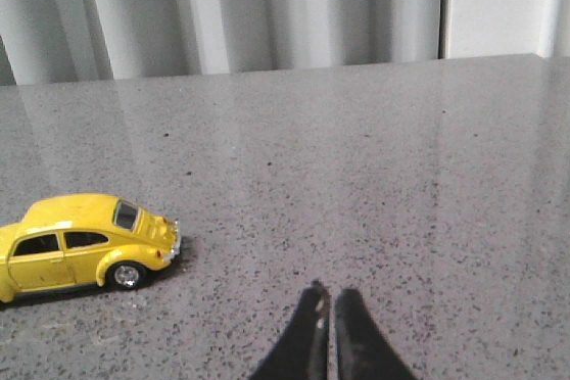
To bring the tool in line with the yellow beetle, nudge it left.
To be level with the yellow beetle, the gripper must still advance 0.121 metres.
